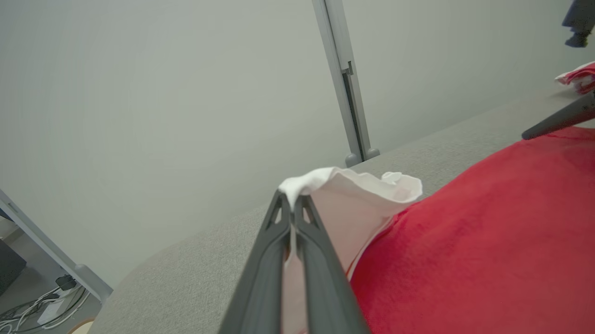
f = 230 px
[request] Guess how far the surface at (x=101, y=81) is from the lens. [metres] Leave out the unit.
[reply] 0.52
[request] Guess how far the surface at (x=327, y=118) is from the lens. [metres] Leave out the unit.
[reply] 0.66
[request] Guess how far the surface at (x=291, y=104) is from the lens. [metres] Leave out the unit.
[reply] 0.62
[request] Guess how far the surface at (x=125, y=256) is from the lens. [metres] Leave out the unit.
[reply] 0.72
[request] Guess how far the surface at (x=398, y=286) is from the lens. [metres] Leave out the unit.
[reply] 0.18
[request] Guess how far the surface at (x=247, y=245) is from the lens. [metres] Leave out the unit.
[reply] 0.30
